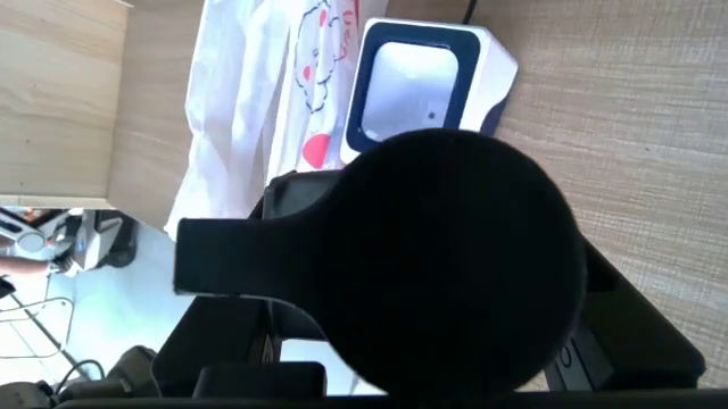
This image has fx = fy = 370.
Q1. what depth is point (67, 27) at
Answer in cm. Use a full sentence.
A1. The depth of point (67, 27) is 53.3 centimeters.

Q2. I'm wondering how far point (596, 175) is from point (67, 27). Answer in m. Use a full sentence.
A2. Measured in 3D, the distance from point (67, 27) to point (596, 175) is 0.692 meters.

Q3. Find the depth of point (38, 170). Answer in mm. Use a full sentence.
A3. Point (38, 170) sits 551 millimeters from the camera.

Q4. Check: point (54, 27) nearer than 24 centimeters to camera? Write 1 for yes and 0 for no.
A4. 0

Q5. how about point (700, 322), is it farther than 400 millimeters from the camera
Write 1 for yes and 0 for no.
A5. 0

